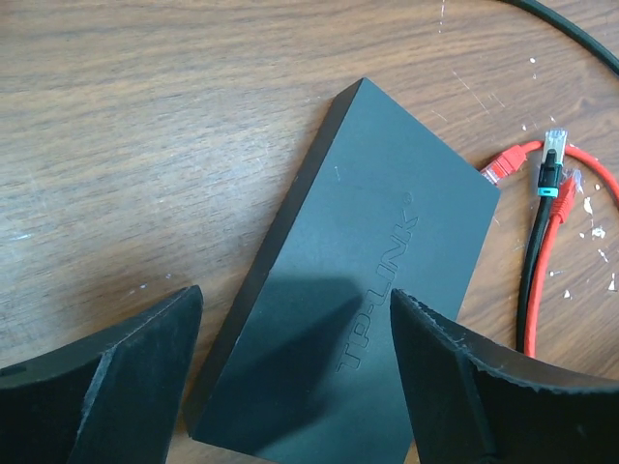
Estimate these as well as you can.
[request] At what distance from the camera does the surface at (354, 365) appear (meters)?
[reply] ~0.158 meters
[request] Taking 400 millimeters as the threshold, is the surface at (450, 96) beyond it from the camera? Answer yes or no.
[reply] No
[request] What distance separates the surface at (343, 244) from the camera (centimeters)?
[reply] ~15.8 centimeters
